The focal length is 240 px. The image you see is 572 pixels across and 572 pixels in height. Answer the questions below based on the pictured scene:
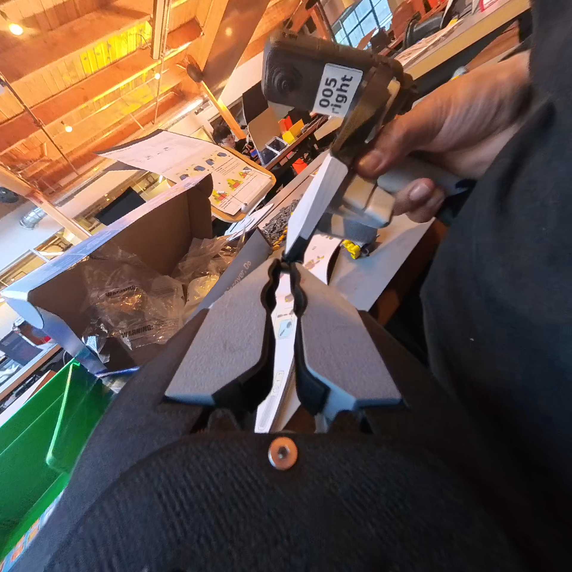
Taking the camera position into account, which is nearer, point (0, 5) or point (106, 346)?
point (106, 346)

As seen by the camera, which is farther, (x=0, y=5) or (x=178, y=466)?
(x=0, y=5)

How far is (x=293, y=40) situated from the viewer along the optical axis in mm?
176

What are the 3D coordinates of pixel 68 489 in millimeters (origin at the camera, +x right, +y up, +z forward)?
(-44, -41, 48)

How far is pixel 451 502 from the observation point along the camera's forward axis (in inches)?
1.71

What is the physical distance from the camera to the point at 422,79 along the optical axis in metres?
0.668

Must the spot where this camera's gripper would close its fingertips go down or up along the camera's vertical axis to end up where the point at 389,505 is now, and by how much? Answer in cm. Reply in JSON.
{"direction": "down", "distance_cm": 5.4}

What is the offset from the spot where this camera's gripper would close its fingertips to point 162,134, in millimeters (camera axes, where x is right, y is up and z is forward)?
(-439, 522, 699)

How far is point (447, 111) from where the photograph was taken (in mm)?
146

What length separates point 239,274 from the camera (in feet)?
1.352

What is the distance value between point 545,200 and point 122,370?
40.9cm

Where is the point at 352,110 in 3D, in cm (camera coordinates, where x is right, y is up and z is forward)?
(3.9, 10.3, 14.1)

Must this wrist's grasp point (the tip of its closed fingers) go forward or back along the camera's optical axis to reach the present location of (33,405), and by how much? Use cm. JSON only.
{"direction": "forward", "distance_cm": 17.5}

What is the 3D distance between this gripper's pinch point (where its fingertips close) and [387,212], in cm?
7.3

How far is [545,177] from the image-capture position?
9.0 centimetres

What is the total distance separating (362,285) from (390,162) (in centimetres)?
12.6

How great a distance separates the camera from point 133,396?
0.211ft

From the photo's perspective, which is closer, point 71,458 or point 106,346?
point 71,458

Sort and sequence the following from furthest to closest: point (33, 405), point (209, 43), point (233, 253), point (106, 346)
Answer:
point (209, 43) → point (233, 253) → point (33, 405) → point (106, 346)

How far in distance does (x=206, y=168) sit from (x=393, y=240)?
67.5 centimetres

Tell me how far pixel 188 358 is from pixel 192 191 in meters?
0.461

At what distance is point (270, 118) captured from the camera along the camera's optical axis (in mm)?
2110

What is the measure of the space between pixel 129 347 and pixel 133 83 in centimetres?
674.8

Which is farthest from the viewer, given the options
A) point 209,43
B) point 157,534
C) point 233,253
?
point 209,43

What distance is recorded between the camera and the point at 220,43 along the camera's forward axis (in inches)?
192.96

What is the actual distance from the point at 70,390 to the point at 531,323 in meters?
0.348

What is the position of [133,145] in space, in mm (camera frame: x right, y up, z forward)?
(-491, 451, 770)
